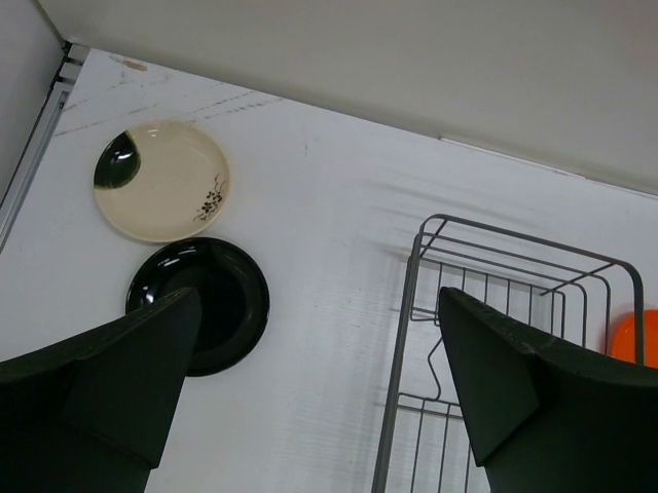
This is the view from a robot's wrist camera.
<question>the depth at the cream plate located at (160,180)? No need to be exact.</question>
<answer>About 47cm.</answer>
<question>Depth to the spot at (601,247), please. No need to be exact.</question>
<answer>About 56cm.</answer>
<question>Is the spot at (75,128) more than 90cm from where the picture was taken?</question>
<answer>No.</answer>
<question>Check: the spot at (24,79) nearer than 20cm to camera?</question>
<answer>No.</answer>
